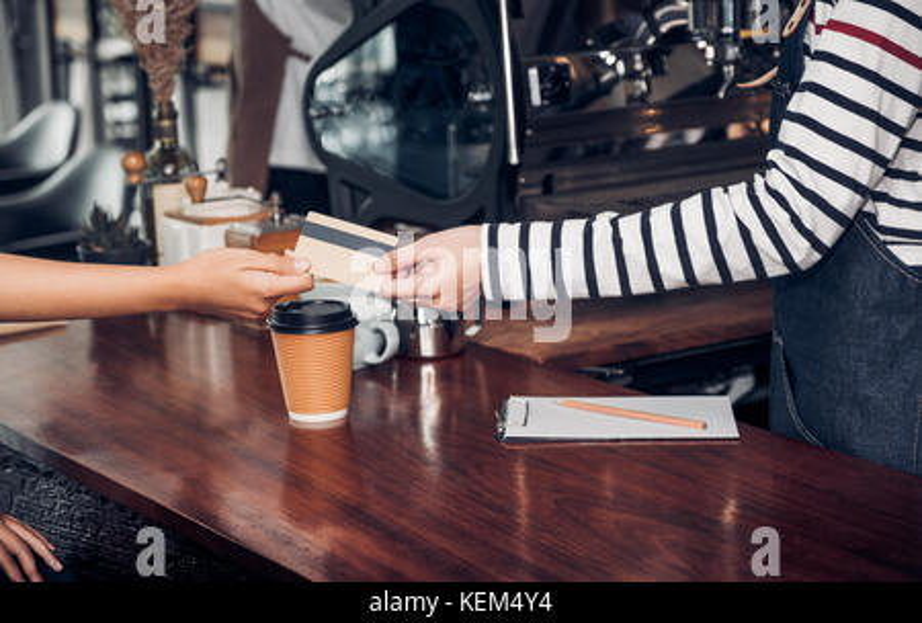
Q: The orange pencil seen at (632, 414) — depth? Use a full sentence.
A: The scene depth at the orange pencil seen at (632, 414) is 1.53 m.
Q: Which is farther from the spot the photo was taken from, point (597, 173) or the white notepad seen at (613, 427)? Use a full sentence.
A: Of point (597, 173) and the white notepad seen at (613, 427), the one farther from the camera is point (597, 173).
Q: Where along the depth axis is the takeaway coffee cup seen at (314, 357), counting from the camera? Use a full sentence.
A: In camera coordinates, the takeaway coffee cup seen at (314, 357) has a depth of 1.51 m.
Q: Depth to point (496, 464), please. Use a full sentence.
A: From the viewpoint of this photo, point (496, 464) is 1.45 m away.
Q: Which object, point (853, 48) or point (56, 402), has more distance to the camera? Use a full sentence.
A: In terms of distance to the camera, between point (853, 48) and point (56, 402) the larger belongs to point (56, 402).
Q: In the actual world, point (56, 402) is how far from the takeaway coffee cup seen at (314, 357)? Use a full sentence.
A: Point (56, 402) and the takeaway coffee cup seen at (314, 357) are 0.28 m apart.
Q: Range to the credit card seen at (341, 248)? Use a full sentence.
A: In this image, the depth of the credit card seen at (341, 248) is roughly 1.51 m.
